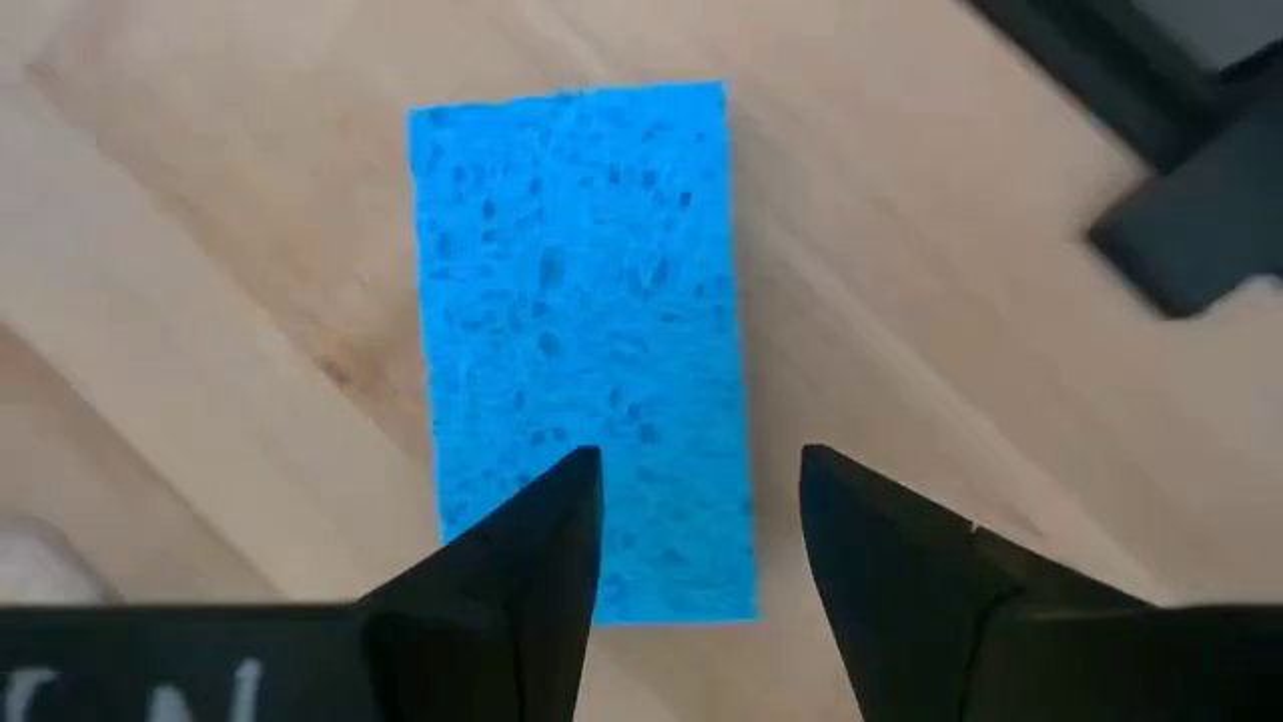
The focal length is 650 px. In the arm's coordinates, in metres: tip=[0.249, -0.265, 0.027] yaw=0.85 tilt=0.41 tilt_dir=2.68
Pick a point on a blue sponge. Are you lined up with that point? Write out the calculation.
Blue sponge: pixel (584, 323)
Where the gripper would land: (709, 470)
Gap right in the picture ≈ -0.023 m
Gap up in the picture ≈ 0.028 m
Picture right, in the arm's axes = (cos(yaw), sin(yaw)) = (cos(0.85), sin(0.85)) = (0.660, 0.751)
Picture up, in the arm's axes = (-sin(yaw), cos(yaw)) = (-0.751, 0.660)
Move = gap right · picture right + gap up · picture up = -0.023 · (0.660, 0.751) + 0.028 · (-0.751, 0.660) = (-0.036, 0.001) m
Goal = tip + move = (0.249, -0.265) + (-0.036, 0.001) = (0.213, -0.264) m
Length of the move = √((-0.036)² + 0.001²) = 0.036 m
Lined up (within 0.02 m)? 0.036 ≥ 0.02, so no
